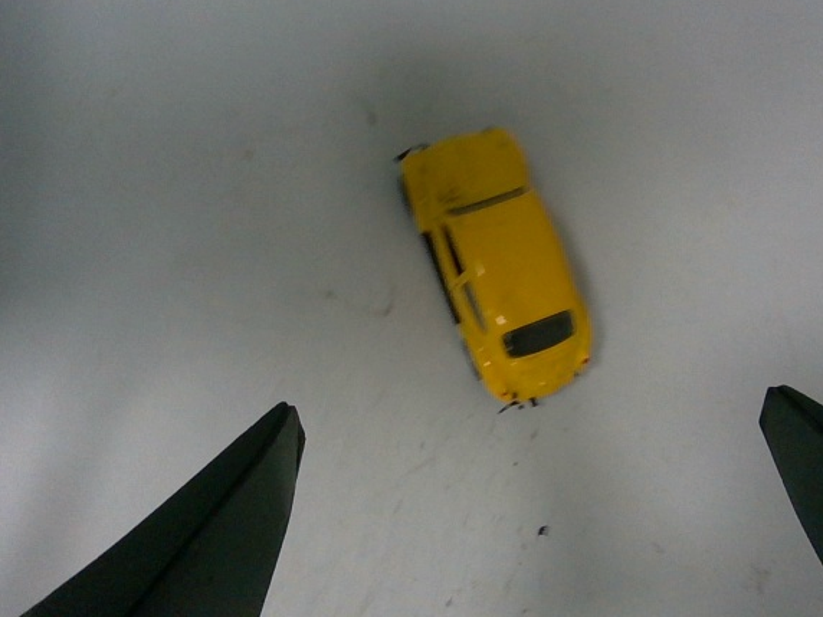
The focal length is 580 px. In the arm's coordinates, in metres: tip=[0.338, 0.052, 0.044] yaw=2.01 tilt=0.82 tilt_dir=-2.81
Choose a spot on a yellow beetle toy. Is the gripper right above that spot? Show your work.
Yellow beetle toy: pixel (497, 265)
Going straight down, the gripper lands at: (443, 428)
Gap right in the image ≈ 0.013 m
Gap up in the image ≈ 0.052 m
Image right, in the arm's axes = (cos(yaw), sin(yaw)) = (cos(2.01), sin(2.01)) = (-0.425, 0.905)
Image up, in the arm's axes = (-sin(yaw), cos(yaw)) = (-0.905, -0.425)
Move = gap right × image right + gap up × image up = 0.013 × (-0.425, 0.905) + 0.052 × (-0.905, -0.425) = (-0.053, -0.010) m
Goal = tip + move = (0.338, 0.052) + (-0.053, -0.010) = (0.285, 0.042) m
Length of the move = √((-0.053)² + (-0.010)²) = 0.054 m
Lined up (within 0.02 m)? 0.054 ≥ 0.02, so no
